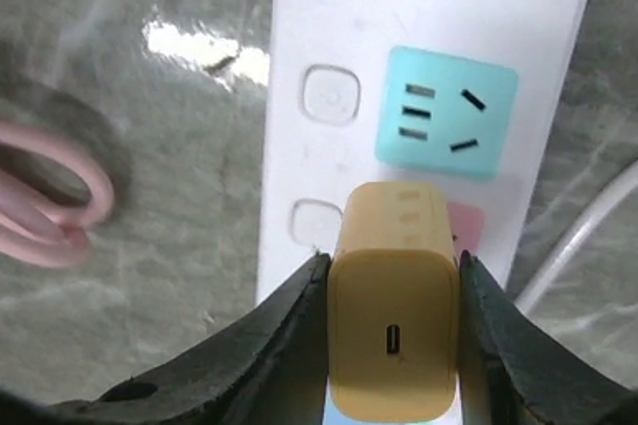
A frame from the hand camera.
Question: What's the z-distance of the teal socket block @ <447, 105> from the camera in millimetres?
Answer: 173 mm

Question: What's the z-distance of the yellow plug @ <395, 276> from the camera in millimetres?
Answer: 131 mm

Question: How much jaw opening does the teal socket block @ <447, 105> require in millimetres?
Answer: 34 mm

